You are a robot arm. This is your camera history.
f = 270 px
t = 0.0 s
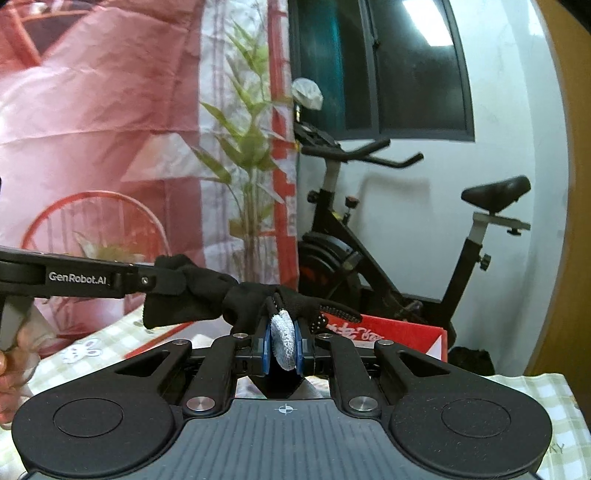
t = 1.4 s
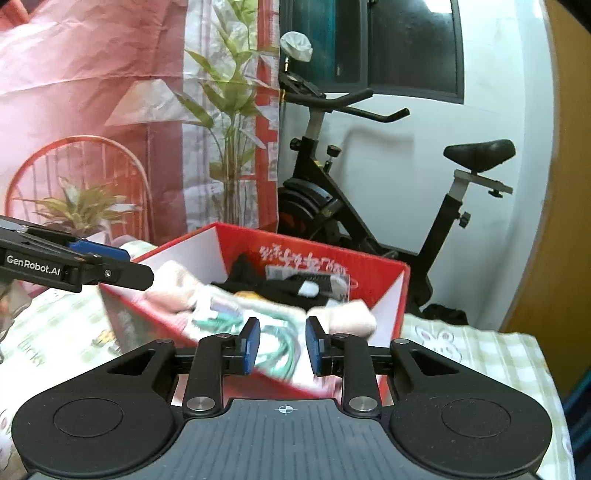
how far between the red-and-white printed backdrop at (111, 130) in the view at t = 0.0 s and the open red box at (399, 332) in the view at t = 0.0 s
The straight-line distance between the red-and-white printed backdrop at (111, 130) in the view at t = 0.0 s and the open red box at (399, 332) in the view at t = 0.0 s is 717 mm.
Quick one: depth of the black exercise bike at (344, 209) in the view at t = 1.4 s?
From the lens, the black exercise bike at (344, 209) in the view at t = 1.4 s is about 1033 mm away.
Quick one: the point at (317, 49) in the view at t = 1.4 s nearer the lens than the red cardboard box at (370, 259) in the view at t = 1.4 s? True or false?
false
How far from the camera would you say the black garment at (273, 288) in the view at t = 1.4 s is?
The z-distance from the camera to the black garment at (273, 288) in the view at t = 1.4 s is 380 mm.
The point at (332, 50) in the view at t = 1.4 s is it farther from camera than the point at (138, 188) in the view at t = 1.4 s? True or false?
true
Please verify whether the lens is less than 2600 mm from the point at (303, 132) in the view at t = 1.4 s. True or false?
true
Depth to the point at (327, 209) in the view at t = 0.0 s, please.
From where the picture was taken, the point at (327, 209) in the view at t = 0.0 s is about 1073 mm away.
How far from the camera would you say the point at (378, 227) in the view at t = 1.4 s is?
The distance between the lens and the point at (378, 227) in the view at t = 1.4 s is 1243 mm.
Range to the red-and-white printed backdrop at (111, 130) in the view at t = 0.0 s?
The estimated depth of the red-and-white printed backdrop at (111, 130) in the view at t = 0.0 s from the camera is 514 mm.
